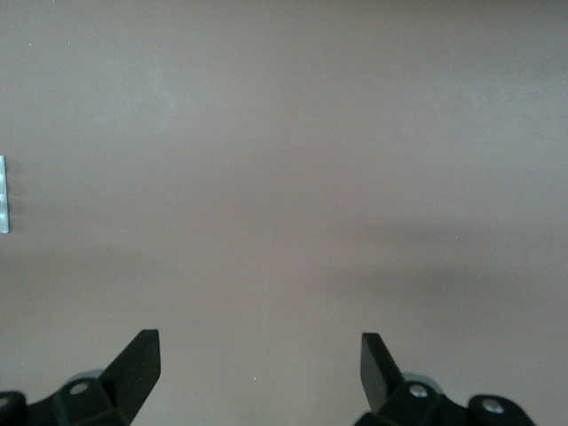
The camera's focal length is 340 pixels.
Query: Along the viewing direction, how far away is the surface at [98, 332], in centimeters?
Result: Depth: 60.5 cm.
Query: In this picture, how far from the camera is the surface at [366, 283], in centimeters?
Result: Roughly 57.7 cm from the viewpoint.
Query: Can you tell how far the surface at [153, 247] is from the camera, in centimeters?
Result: I'd say 57.2 cm.
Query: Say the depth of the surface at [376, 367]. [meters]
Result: Looks like 0.120 m.
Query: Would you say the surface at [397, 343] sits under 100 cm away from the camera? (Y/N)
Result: Y
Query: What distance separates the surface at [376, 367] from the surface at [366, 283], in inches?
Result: Roughly 18.6 in in a straight line.
